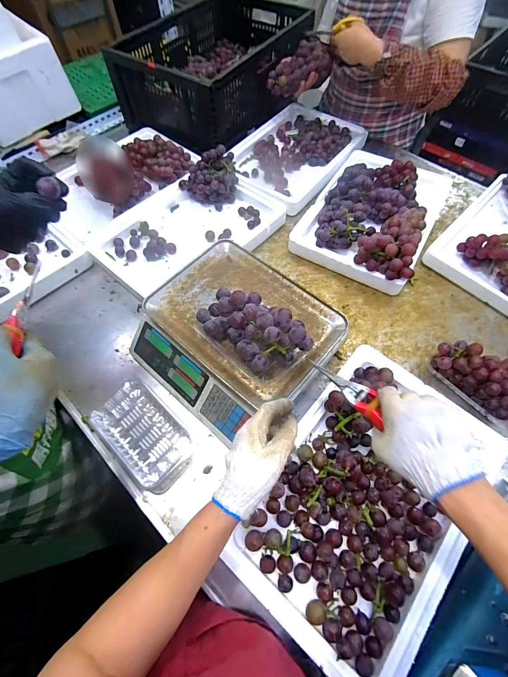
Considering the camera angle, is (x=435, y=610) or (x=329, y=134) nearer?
(x=435, y=610)

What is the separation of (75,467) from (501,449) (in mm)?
816

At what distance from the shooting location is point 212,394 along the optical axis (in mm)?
551

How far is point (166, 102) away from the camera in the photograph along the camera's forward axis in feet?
3.10

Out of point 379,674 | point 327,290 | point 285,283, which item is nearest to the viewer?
point 379,674

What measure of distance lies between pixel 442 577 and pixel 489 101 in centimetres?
206.2

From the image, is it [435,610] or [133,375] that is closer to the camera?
[435,610]

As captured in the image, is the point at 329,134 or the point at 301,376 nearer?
the point at 301,376

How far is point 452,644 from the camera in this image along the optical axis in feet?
1.31

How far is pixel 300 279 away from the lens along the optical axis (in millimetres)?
769

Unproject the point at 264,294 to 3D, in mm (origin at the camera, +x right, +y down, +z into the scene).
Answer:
(20, -88, 610)

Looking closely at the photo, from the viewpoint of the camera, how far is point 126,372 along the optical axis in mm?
647

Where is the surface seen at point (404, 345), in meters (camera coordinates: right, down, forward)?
(0.337, 0.015, 0.683)

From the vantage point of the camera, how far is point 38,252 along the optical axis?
0.78 m

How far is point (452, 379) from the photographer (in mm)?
612

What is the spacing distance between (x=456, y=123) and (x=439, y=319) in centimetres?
157.9

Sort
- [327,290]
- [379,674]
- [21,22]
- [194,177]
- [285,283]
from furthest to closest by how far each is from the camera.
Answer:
[21,22]
[194,177]
[327,290]
[285,283]
[379,674]

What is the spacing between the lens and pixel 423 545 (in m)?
0.48

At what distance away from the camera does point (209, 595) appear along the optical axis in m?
0.47

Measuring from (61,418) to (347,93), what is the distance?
1242 millimetres

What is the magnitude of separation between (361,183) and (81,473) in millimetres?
959

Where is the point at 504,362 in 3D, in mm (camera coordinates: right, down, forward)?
(505, 48, 615)

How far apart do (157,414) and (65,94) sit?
1184mm
